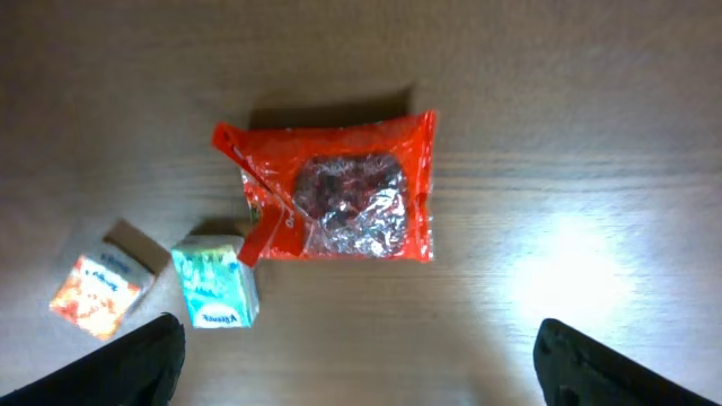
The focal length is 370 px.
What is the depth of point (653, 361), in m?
0.312
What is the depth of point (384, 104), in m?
0.244
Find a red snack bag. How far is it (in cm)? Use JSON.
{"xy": [336, 181], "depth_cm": 23.3}
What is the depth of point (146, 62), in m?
0.245
